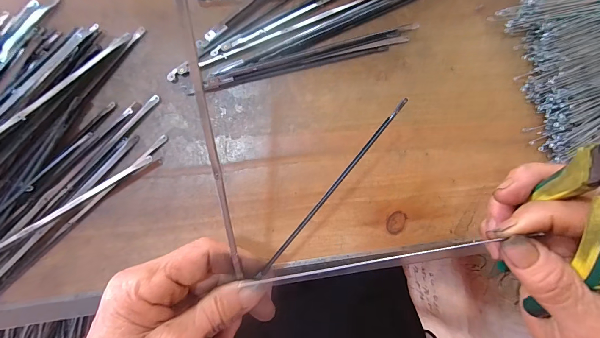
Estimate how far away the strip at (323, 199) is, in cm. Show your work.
Edges: (407, 98), (259, 278)
Physical size ≈ 14.7 cm
Apparent size = √((407 - 259)² + (278 - 98)²) = 233 px
Focal length ≈ 300 px
Distance = focal length × physical size / apparent size = 300 × 14.7 / 233 = 18.9 cm
